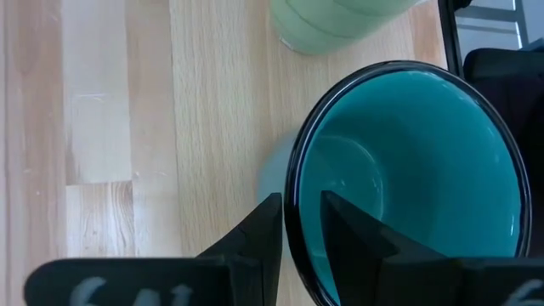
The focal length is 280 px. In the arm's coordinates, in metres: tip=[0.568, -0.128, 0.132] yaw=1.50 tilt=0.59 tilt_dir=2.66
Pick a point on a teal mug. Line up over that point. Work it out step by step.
Teal mug: at (403, 144)
Spot straight below the gripper: (251, 206)
Gap right in the image ~ 0.072 m
Gap up in the image ~ 0.034 m
Image right, in the arm's axes = (cos(yaw), sin(yaw)) = (cos(1.50), sin(1.50)) = (0.071, 0.997)
Image up, in the arm's axes = (-sin(yaw), cos(yaw)) = (-0.997, 0.071)
Move = gap right * image right + gap up * image up = 0.072 * (0.071, 0.997) + 0.034 * (-0.997, 0.071) = (-0.029, 0.074) m
New position = tip + move = (0.568, -0.128) + (-0.029, 0.074) = (0.539, -0.054) m
Length of the move = sqrt((-0.029)**2 + 0.074**2) = 0.079 m
Lined up before moving (within 0.02 m)? 0.079 >= 0.02, so no
